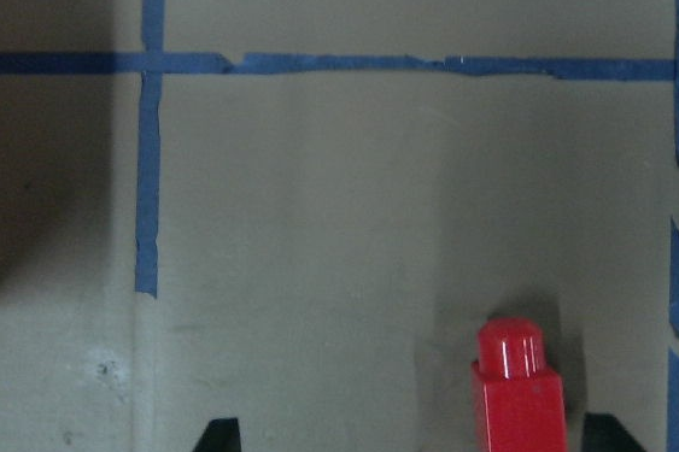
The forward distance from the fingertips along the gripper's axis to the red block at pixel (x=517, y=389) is 5.6 cm.
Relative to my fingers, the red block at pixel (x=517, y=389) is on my right.
